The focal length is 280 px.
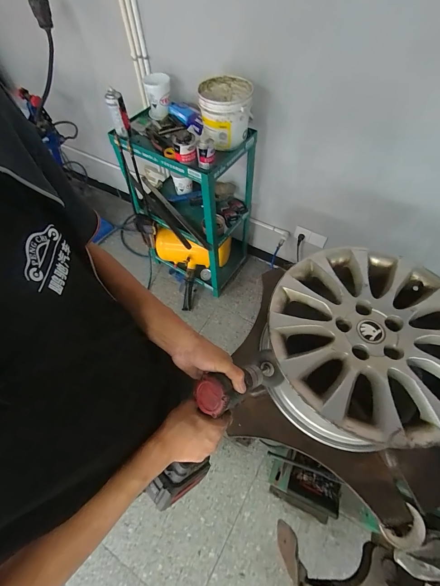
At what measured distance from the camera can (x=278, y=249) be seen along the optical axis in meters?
1.76

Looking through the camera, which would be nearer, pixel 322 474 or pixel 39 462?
pixel 39 462

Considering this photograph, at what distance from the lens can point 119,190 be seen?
7.376 ft

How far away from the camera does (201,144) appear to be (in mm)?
1016

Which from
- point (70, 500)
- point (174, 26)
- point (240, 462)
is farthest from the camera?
point (240, 462)

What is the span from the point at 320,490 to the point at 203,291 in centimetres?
118.3

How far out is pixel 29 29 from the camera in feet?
4.90

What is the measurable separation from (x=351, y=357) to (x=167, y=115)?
128.3 cm

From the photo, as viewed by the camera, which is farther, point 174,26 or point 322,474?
point 174,26

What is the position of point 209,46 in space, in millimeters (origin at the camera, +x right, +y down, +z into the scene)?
(-38, -916, 1044)

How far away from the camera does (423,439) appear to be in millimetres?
487

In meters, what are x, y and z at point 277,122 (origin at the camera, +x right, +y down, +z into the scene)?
(0.251, -0.747, 1.231)

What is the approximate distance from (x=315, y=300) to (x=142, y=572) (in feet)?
4.31

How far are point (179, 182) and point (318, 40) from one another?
0.89 m

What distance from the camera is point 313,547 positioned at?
114.1 centimetres

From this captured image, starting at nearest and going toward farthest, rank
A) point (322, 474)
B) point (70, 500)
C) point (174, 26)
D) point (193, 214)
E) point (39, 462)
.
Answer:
point (39, 462) → point (70, 500) → point (322, 474) → point (174, 26) → point (193, 214)

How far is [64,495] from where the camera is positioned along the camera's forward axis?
0.948 ft

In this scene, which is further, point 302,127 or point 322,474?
point 302,127

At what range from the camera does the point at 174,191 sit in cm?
163.9

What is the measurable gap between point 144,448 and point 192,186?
1.38 metres

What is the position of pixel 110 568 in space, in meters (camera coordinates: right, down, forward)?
(-0.440, 1.110, 1.130)

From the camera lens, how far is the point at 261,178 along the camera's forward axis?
1.52 m

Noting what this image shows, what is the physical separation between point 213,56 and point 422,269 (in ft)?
3.49
